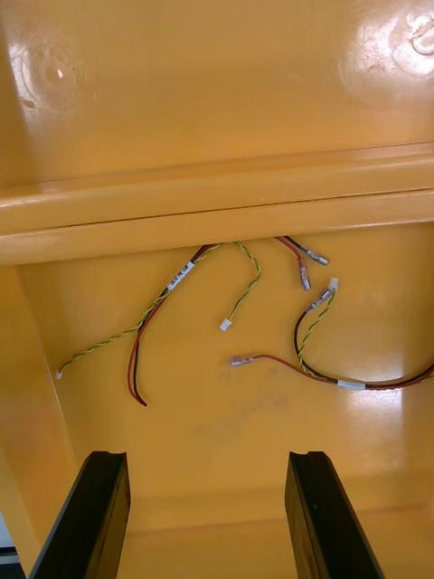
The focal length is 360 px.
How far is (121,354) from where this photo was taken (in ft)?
0.837

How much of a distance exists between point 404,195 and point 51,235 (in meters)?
0.163

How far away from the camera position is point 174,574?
286 millimetres

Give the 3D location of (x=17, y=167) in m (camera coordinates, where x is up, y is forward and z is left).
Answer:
(0.073, 0.212, 0.115)

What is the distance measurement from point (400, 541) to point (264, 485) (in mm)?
121

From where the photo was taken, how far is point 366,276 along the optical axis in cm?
24.2

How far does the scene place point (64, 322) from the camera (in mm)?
246

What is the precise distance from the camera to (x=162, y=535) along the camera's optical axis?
316 millimetres

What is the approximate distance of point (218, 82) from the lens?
200 millimetres

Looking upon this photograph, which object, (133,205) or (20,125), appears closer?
(133,205)

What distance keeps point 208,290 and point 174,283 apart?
0.081 ft

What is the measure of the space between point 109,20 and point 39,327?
192mm

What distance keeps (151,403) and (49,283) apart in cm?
11.4

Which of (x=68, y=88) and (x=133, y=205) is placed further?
(x=68, y=88)

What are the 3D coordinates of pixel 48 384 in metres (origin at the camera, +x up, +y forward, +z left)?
(-0.069, 0.258, 0.117)

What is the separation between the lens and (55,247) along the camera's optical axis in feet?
0.538

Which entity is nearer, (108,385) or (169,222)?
(169,222)

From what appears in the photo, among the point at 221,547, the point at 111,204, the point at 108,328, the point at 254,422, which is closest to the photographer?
the point at 111,204

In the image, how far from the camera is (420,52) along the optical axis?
0.198 metres

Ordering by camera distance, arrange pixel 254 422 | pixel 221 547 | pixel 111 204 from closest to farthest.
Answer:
pixel 111 204, pixel 254 422, pixel 221 547

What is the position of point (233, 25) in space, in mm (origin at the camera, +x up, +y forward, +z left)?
(142, 191, -13)

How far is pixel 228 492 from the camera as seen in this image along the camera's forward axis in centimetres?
30.4

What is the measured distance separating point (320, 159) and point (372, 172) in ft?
0.154
